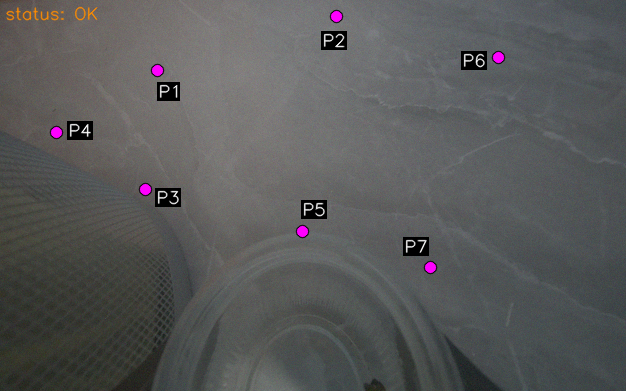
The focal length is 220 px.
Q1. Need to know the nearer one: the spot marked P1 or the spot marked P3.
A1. spot marked P3

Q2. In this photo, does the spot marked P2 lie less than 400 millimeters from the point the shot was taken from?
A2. yes

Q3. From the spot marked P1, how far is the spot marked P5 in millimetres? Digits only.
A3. 211

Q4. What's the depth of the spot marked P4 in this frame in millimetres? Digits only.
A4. 207

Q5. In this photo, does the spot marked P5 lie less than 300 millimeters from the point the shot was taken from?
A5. yes

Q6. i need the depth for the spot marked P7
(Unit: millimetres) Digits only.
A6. 127

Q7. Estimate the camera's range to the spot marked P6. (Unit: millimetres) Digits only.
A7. 166

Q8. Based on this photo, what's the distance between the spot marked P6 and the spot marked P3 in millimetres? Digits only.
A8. 288

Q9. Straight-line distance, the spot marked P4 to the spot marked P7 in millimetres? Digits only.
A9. 332

